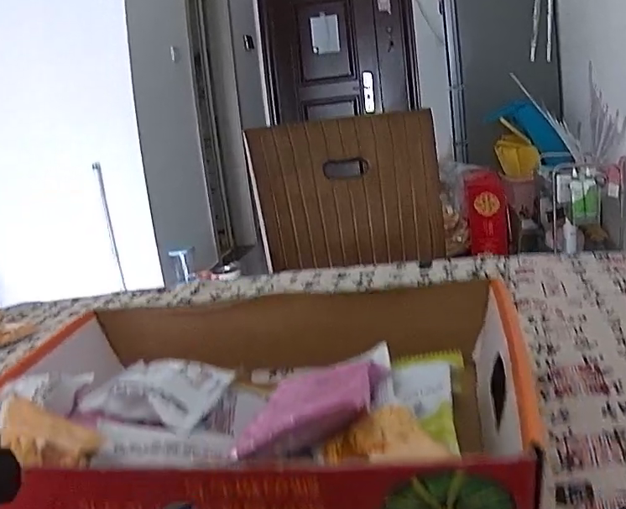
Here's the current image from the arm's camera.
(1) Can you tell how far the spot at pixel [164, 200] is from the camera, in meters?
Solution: 3.069 meters
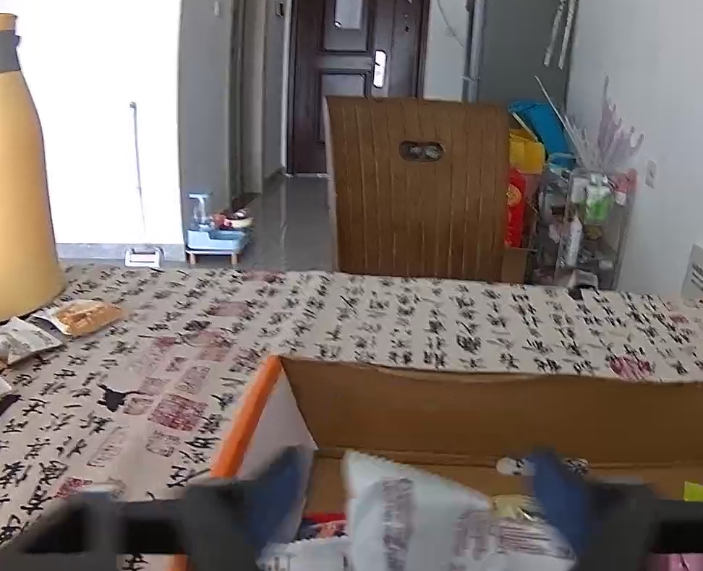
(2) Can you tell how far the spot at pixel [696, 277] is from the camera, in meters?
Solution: 1.283 meters
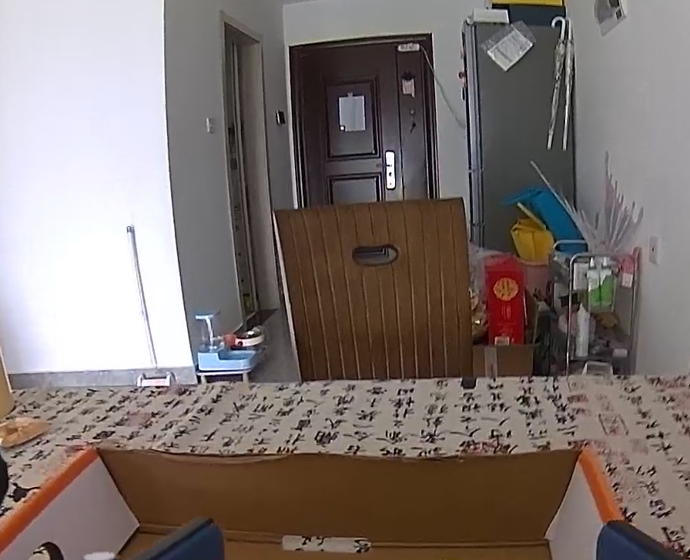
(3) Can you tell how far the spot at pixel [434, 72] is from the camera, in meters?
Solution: 4.417 meters
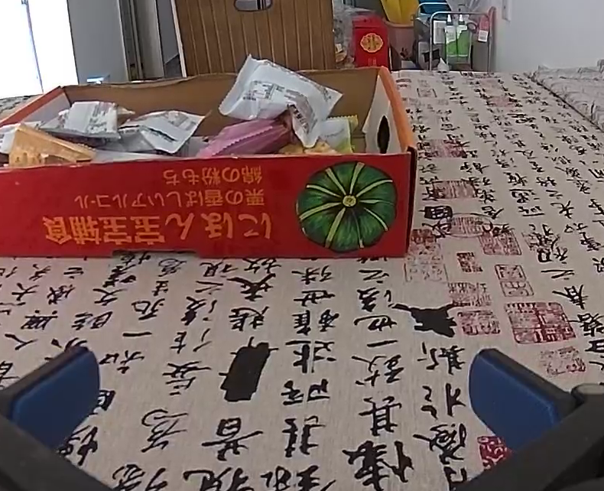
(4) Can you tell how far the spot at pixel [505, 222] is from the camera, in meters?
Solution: 0.379 meters
